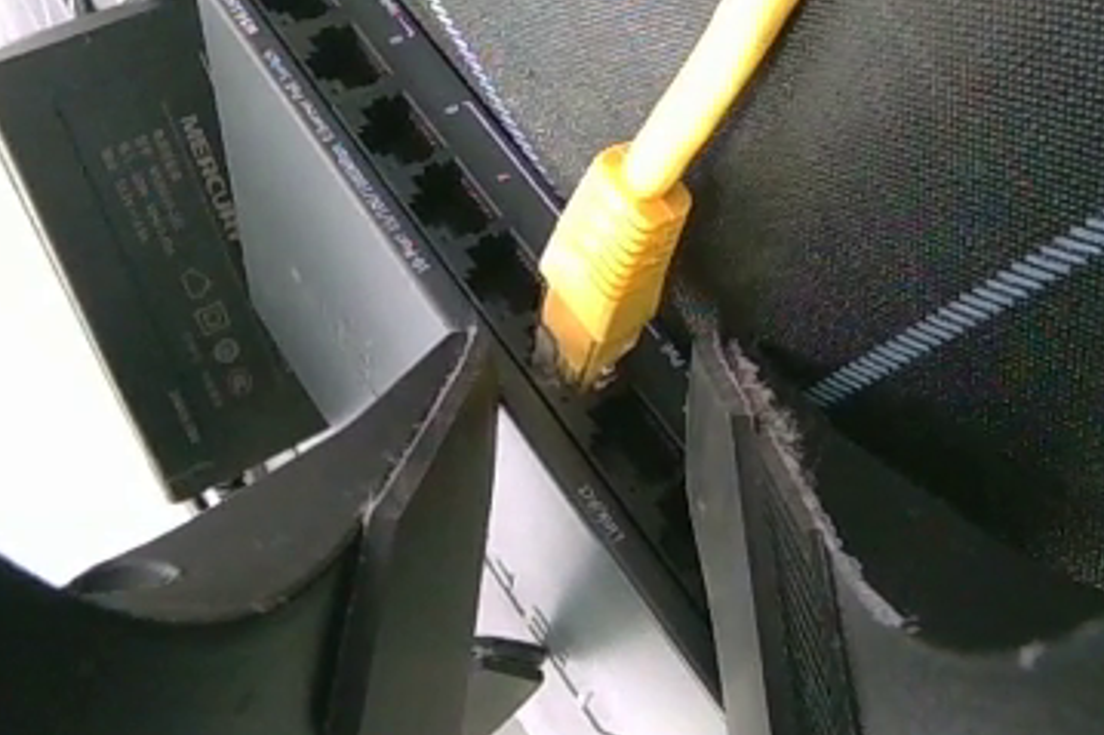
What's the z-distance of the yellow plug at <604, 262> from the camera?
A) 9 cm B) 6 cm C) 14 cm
C) 14 cm
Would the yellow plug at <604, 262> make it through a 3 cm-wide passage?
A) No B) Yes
B) Yes
